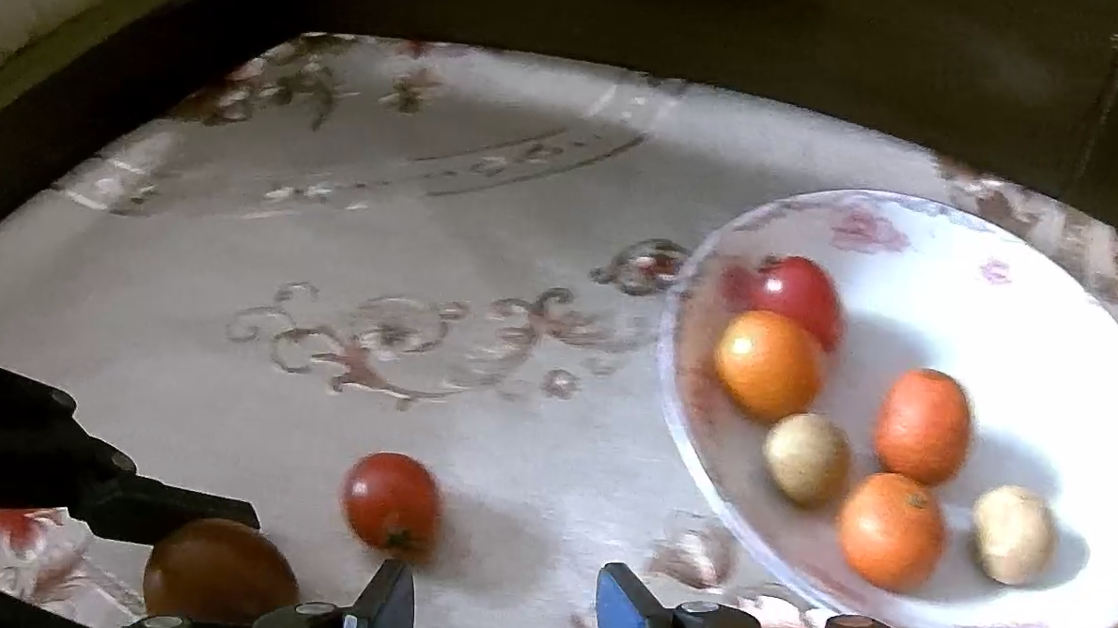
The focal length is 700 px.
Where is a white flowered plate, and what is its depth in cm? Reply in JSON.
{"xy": [938, 287], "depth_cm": 21.6}
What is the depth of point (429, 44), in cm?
35.5
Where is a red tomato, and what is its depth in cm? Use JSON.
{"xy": [390, 495], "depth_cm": 17.9}
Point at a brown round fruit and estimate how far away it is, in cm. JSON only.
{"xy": [217, 571], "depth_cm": 16.0}
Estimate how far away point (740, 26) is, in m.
0.272
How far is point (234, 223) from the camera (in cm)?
28.6
